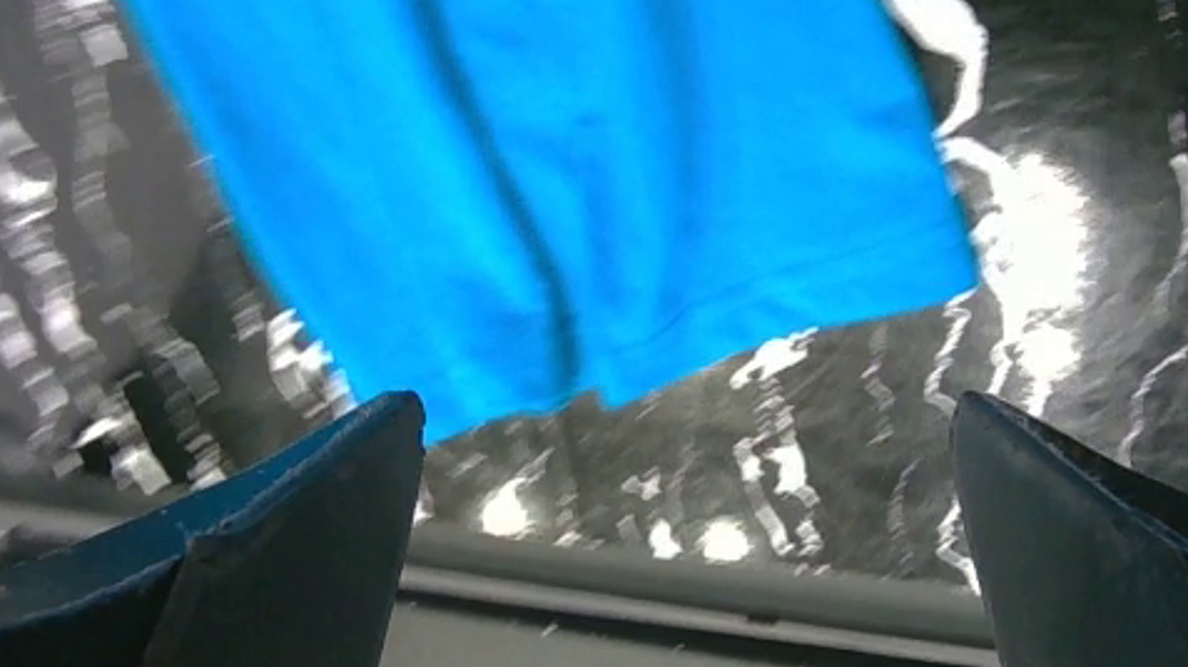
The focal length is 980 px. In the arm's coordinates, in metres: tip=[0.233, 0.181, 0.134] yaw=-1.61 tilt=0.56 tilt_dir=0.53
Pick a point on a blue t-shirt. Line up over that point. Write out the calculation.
Blue t-shirt: pixel (511, 33)
Where the gripper would land: (836, 194)
Gap right in the image ~ -0.090 m
Gap up in the image ~ 0.039 m
Image right, in the arm's axes = (cos(yaw), sin(yaw)) = (cos(-1.61), sin(-1.61)) = (-0.039, -0.999)
Image up, in the arm's axes = (-sin(yaw), cos(yaw)) = (0.999, -0.039)
Move = gap right * image right + gap up * image up = -0.090 * (-0.039, -0.999) + 0.039 * (0.999, -0.039) = (0.042, 0.088) m
New position = tip + move = (0.233, 0.181) + (0.042, 0.088) = (0.275, 0.269) m
Distance to move = sqrt(0.042**2 + 0.088**2) = 0.098 m
Lined up to begin with (within 0.02 m)? 0.098 >= 0.02, so no
